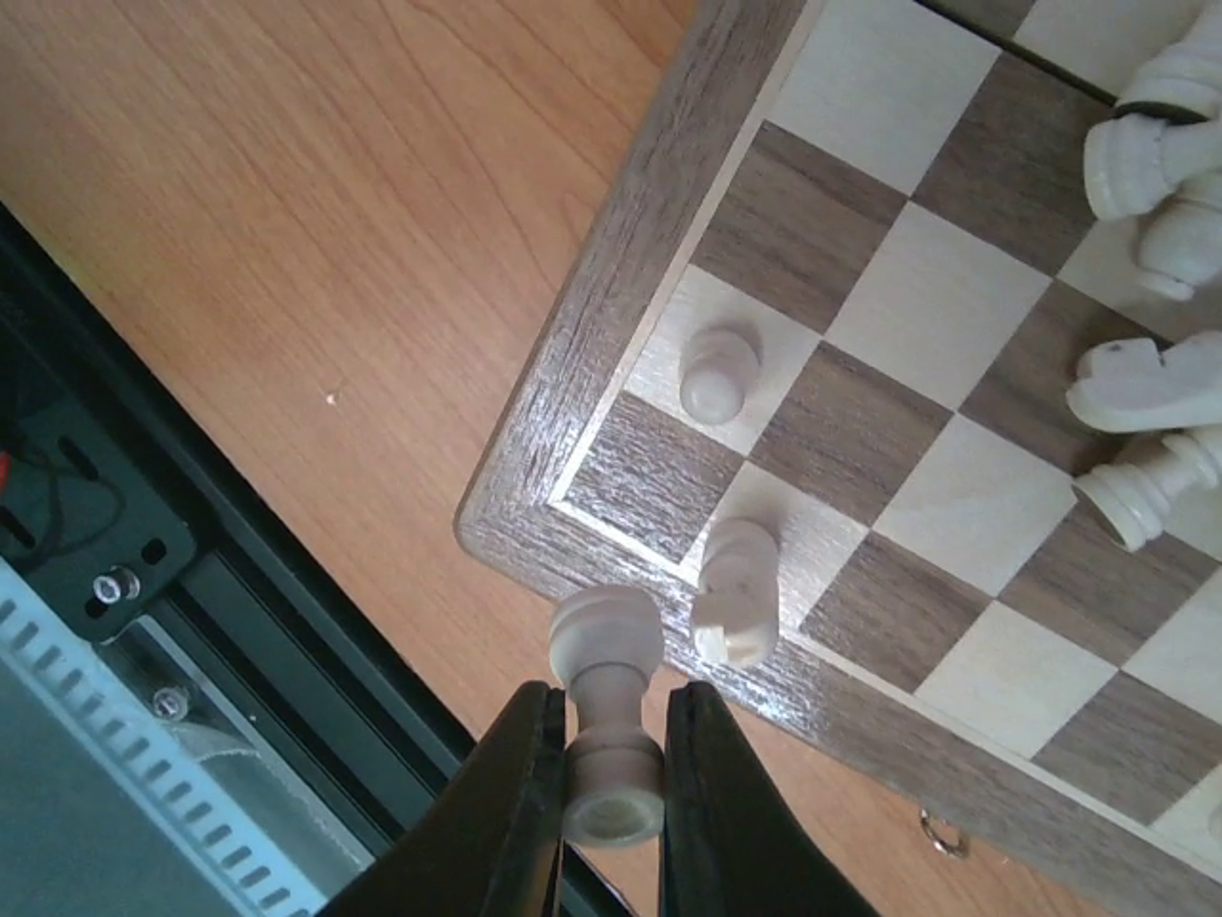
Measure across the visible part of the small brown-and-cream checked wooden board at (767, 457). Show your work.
True size ≈ 13.0 cm
Edges: (489, 457), (1114, 457)
Apparent size = 1114 - 489 = 625 px
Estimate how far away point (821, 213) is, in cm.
14.2
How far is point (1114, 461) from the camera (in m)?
0.145
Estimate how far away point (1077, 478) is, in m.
0.148
